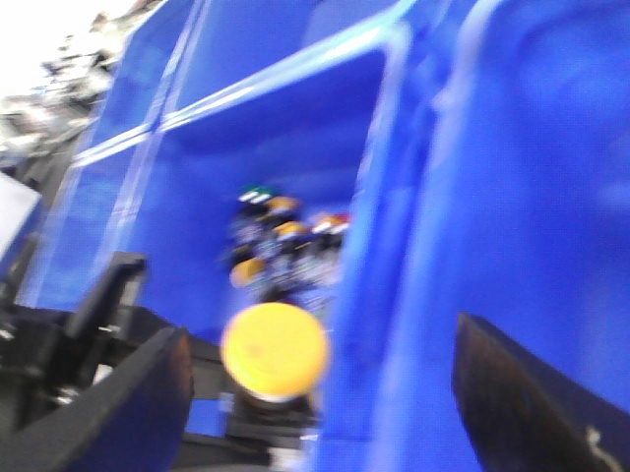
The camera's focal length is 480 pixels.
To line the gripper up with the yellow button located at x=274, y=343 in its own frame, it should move 18 mm to the left and 34 mm down.
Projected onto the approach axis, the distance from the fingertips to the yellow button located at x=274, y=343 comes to 56 mm.
